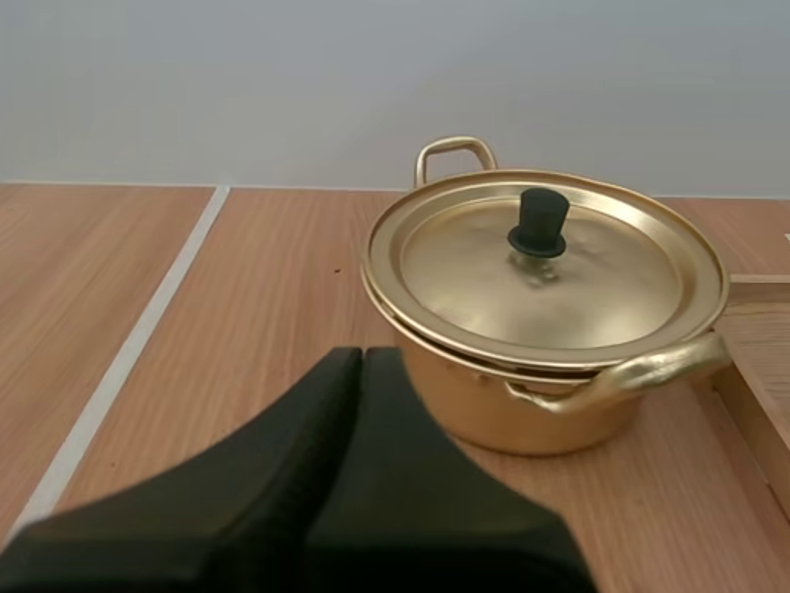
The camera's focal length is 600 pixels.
<question>Would tapping the black knob from the right move it closer to the middle of the image? Return JSON.</question>
<answer>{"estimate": "yes"}</answer>
<question>Which side of the image centre has room free of the gold pot at [543, 327], left or right? Return JSON.</question>
<answer>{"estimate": "left"}</answer>
